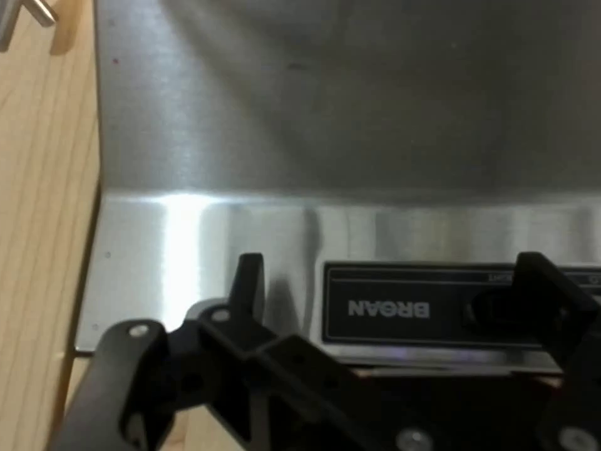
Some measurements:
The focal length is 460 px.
For the point at (57, 312) versus the point at (86, 35), closer to the camera is the point at (57, 312).
From where the picture was taken, the point at (306, 178) is about 7 inches away.
The point at (22, 155) appears at a camera distance of 8 inches.
The camera sees the point at (263, 163) at a depth of 7 inches.
The point at (216, 188) has a depth from the camera of 8 inches.
